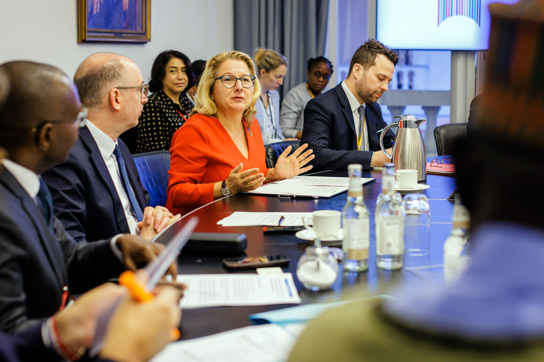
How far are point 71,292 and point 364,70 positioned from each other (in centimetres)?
225

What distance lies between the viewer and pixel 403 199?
177cm

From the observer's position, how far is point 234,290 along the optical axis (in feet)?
3.31

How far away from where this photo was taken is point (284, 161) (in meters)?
2.35

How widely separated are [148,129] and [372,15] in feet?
8.52

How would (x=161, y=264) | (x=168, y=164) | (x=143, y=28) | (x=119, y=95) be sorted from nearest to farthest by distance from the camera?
1. (x=161, y=264)
2. (x=119, y=95)
3. (x=168, y=164)
4. (x=143, y=28)

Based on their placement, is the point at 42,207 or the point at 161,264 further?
the point at 42,207

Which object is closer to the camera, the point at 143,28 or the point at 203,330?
the point at 203,330

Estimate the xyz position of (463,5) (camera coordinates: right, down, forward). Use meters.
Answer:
(1.72, -1.57, 4.42)

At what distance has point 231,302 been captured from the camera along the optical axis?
0.95 metres

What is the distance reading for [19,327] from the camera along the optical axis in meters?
0.86

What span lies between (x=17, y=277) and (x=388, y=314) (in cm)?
74

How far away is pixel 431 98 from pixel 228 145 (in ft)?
11.3

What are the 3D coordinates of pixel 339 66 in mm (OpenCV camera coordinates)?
(748, -1269, 5480)

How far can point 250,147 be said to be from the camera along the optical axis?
248 centimetres

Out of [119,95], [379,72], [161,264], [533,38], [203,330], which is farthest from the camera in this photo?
[379,72]

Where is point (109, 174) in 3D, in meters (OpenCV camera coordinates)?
(-0.60, -0.02, 1.82)

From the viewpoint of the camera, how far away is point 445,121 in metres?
5.13

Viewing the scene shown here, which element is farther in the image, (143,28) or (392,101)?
(392,101)

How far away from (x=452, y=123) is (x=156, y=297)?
178 inches

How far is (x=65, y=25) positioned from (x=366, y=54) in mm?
2007

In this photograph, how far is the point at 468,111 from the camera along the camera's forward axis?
4840 mm

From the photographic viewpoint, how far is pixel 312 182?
2.25 meters
